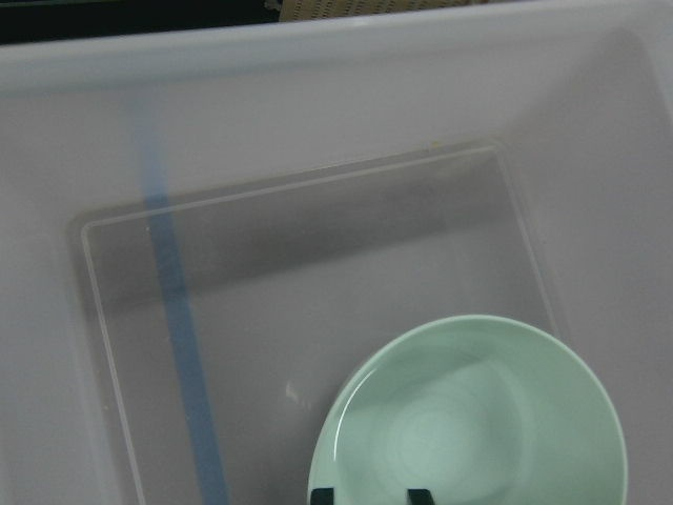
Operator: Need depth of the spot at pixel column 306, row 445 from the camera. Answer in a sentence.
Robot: It's 21.1 cm away.
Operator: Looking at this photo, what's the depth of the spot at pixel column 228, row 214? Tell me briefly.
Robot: 22.1 cm, roughly.
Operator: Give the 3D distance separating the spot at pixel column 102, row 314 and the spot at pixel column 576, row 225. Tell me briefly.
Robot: 21.8 cm
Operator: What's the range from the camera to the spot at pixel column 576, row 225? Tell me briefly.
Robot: Roughly 23.5 cm from the viewpoint.
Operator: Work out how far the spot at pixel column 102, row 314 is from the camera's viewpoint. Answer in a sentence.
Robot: The depth is 20.0 cm.
